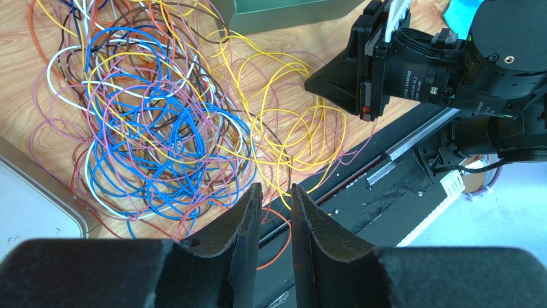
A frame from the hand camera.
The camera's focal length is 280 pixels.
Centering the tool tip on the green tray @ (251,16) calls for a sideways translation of 3 cm left.
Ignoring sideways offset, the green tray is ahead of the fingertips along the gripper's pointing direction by 21 cm.
